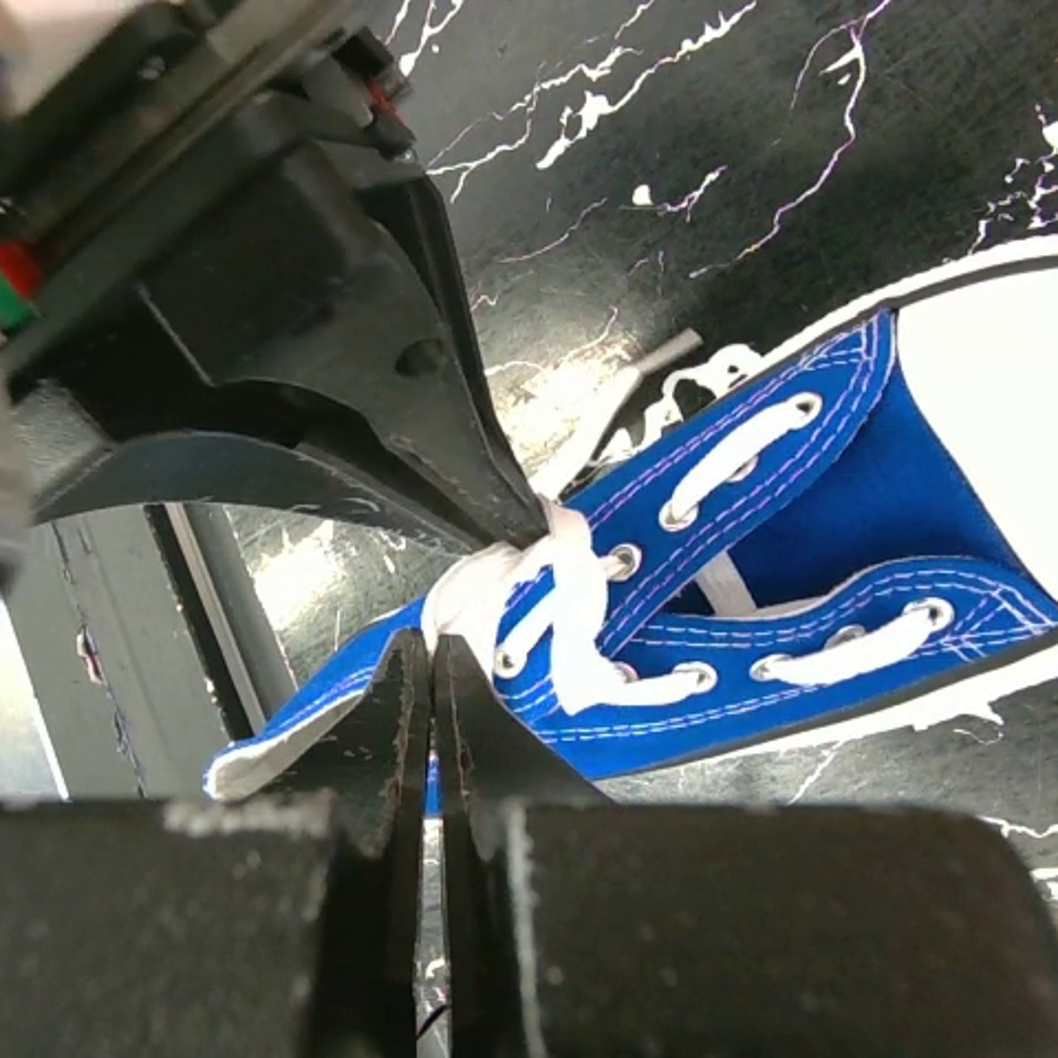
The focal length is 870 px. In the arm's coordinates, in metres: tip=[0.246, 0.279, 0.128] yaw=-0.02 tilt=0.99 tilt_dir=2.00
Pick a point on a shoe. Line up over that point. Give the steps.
Shoe: pixel (887, 538)
Spot straight below the gripper: (550, 623)
Error right in the picture: about 0.064 m
Error up in the picture: about 0.018 m
Picture right, in the arm's axes = (cos(yaw), sin(yaw)) = (cos(-0.02), sin(-0.02)) = (1.000, -0.020)
Picture up, in the arm's axes = (-sin(yaw), cos(yaw)) = (0.020, 1.000)
Move = error right * picture right + error up * picture up = 0.064 * (1.000, -0.020) + 0.018 * (0.020, 1.000) = (0.064, 0.017) m
New position = tip + move = (0.246, 0.279) + (0.064, 0.017) = (0.310, 0.296) m
Length of the move = sqrt(0.064^2 + 0.017^2) = 0.066 m
Lined up to begin with (within 0.02 m)? 0.066 >= 0.02, so no
